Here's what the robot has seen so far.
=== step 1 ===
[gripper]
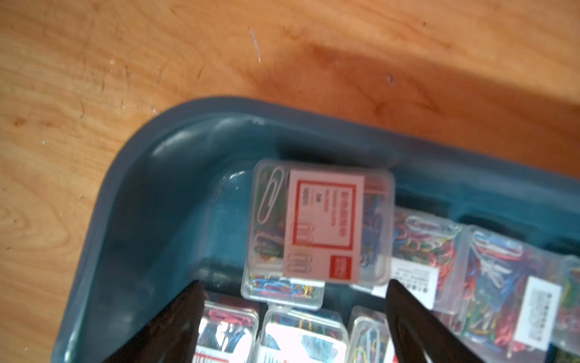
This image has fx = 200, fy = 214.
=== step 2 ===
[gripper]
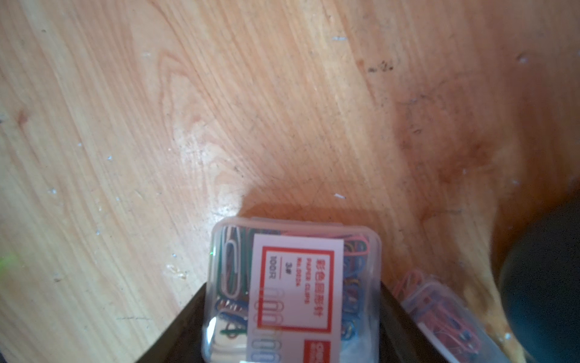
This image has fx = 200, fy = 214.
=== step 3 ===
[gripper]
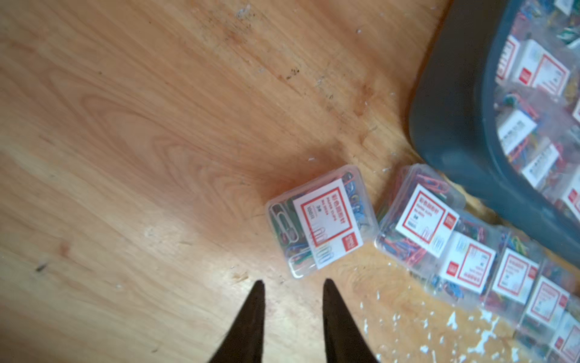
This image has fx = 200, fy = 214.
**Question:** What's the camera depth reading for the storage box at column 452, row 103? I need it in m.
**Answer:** 0.120 meters

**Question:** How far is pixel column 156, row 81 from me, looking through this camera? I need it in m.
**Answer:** 0.129 meters

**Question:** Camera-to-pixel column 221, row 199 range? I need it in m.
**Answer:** 0.142 meters

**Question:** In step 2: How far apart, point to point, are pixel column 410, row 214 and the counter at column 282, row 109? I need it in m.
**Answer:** 0.080 meters

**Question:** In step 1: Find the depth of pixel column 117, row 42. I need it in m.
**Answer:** 0.151 meters

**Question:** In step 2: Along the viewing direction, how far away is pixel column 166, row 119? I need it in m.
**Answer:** 0.099 meters

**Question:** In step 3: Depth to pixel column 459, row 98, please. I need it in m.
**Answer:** 0.116 meters

